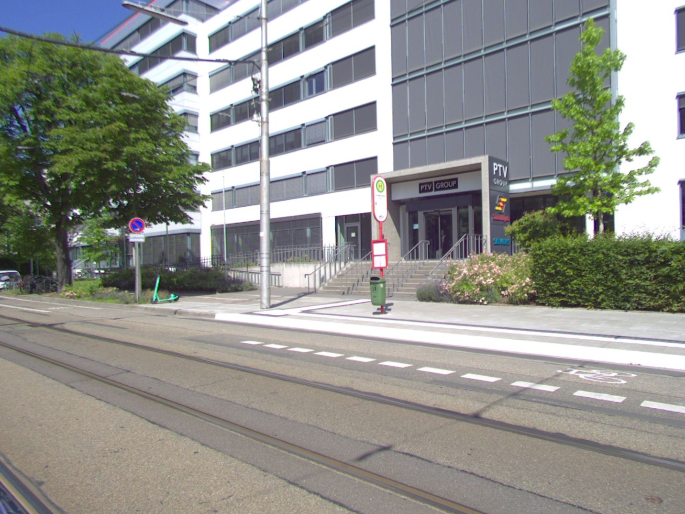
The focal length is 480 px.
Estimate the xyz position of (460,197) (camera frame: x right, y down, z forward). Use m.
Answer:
(5.44, -2.62, 21.53)

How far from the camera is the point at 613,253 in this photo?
11.2 meters

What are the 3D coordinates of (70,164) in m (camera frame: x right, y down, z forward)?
(-10.59, -3.52, 19.34)

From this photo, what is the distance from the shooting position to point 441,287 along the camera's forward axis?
48.5 feet

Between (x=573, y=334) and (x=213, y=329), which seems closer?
(x=573, y=334)

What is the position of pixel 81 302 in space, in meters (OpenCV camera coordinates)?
(-12.04, 2.07, 22.89)

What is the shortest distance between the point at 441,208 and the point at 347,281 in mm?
5691

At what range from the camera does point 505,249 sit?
2035 cm

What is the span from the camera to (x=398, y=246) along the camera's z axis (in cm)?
2491

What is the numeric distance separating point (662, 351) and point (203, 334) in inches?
343

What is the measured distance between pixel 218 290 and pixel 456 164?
505 inches

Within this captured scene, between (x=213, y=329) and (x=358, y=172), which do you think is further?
(x=358, y=172)

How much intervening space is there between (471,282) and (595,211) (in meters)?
4.13

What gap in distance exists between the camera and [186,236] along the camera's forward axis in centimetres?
3857

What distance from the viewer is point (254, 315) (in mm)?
13722

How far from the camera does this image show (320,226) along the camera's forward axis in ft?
99.0

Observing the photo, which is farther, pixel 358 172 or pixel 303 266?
pixel 358 172

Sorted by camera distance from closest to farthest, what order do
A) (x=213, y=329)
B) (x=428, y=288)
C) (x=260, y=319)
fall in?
1. (x=213, y=329)
2. (x=260, y=319)
3. (x=428, y=288)

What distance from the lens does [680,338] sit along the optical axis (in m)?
7.58

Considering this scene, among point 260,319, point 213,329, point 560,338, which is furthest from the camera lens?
point 260,319

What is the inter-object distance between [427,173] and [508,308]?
400 inches

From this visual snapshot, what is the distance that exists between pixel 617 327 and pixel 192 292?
21548 millimetres

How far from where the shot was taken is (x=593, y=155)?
42.8ft
